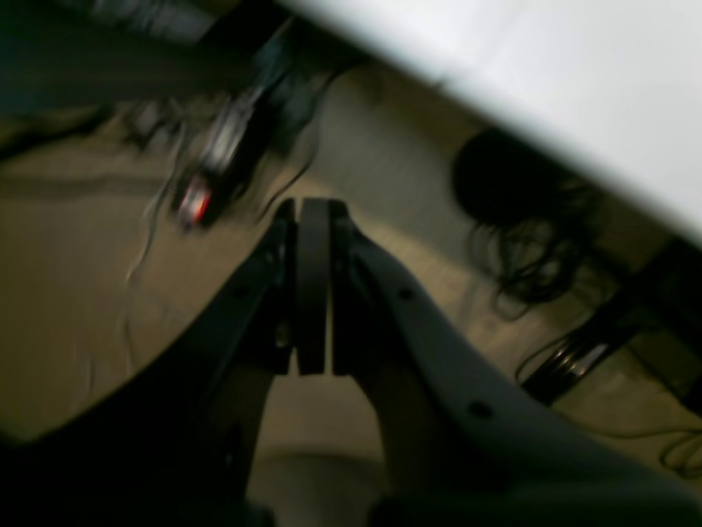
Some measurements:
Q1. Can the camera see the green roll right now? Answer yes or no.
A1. no

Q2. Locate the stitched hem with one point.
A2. I can't see the stitched hem here.

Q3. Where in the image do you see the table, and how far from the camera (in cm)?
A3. (619,88), 13 cm

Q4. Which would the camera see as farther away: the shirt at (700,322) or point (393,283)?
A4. The camera can't see the shirt from here.

